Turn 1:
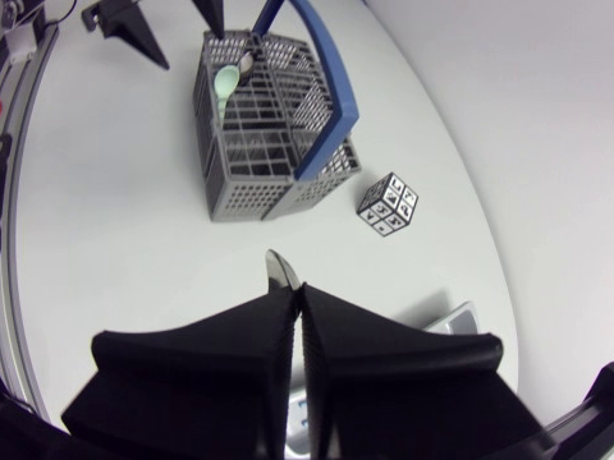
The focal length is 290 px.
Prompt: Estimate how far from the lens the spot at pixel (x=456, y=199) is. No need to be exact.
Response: 57 centimeters

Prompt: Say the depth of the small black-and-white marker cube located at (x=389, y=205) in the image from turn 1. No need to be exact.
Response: 39 centimeters

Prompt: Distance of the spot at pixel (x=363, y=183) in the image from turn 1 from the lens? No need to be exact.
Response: 47 centimeters

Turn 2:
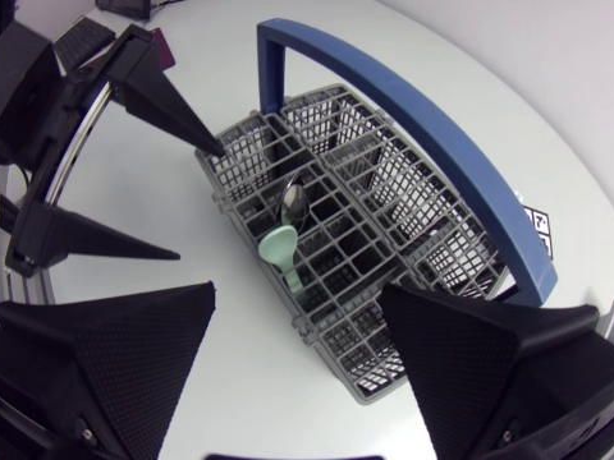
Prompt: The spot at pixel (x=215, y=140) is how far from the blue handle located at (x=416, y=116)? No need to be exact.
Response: 12 centimeters

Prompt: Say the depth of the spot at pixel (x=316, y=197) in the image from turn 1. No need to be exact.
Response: 34 centimeters

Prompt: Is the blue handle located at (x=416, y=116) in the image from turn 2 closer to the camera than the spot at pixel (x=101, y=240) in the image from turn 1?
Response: yes

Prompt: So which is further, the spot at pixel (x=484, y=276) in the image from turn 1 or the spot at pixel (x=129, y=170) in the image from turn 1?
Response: the spot at pixel (x=484, y=276) in the image from turn 1

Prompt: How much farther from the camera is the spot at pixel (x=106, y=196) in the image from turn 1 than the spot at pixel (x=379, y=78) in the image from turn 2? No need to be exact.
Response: 19 centimeters

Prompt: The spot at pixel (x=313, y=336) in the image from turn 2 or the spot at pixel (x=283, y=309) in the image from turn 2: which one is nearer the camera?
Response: the spot at pixel (x=313, y=336) in the image from turn 2

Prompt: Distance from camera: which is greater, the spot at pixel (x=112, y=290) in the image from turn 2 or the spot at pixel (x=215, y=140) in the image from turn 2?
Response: the spot at pixel (x=112, y=290) in the image from turn 2

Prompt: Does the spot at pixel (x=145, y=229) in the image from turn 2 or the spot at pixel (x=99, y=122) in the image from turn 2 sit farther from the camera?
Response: the spot at pixel (x=99, y=122) in the image from turn 2

